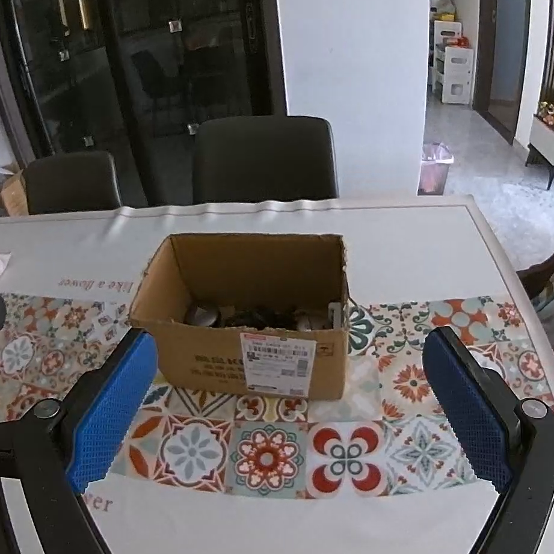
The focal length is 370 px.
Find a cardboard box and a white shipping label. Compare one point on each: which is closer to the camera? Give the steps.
Cardboard box: at (228, 272), depth ≈ 49.9 cm
White shipping label: at (278, 367), depth ≈ 38.1 cm
Depths: 38.1 < 49.9
Answer: white shipping label
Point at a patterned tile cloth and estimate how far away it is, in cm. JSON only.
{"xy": [385, 440], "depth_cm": 37.9}
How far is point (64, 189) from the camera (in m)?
0.889
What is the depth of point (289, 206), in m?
0.781
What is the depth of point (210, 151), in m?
0.945
